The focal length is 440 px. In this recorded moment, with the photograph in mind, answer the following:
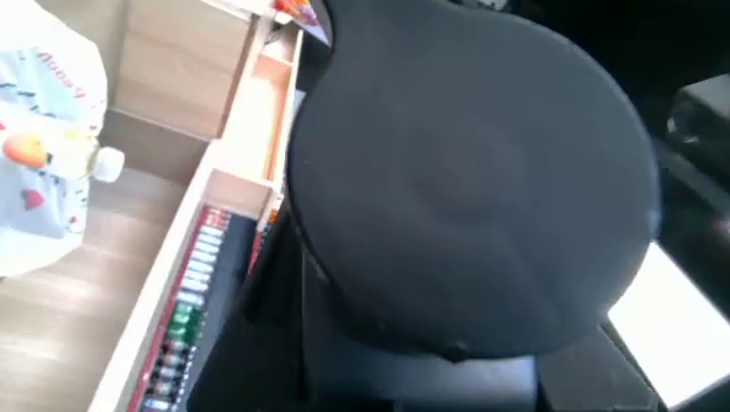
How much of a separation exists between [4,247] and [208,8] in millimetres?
619

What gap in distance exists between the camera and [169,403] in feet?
2.017

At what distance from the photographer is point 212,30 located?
93.1 cm

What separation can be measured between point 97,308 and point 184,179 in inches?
16.78

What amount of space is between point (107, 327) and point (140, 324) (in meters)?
0.253

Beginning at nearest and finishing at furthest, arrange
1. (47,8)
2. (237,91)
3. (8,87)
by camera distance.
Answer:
1. (8,87)
2. (47,8)
3. (237,91)

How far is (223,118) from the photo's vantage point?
101.0cm

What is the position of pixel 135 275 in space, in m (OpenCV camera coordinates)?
(-0.434, 0.131, 0.800)

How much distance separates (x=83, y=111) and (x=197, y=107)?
51.3 cm

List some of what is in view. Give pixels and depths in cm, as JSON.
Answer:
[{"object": "package", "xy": [23, 150], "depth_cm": 45.9}]

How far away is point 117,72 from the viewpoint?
934mm

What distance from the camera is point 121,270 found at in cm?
79.4

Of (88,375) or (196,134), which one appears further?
(196,134)

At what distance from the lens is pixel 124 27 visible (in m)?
0.896

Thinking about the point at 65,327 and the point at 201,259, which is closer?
the point at 65,327

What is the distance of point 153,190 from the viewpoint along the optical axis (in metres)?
1.016

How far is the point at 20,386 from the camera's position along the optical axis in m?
0.568

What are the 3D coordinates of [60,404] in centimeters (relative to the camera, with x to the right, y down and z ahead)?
(-42.0, 27.5, 57.4)
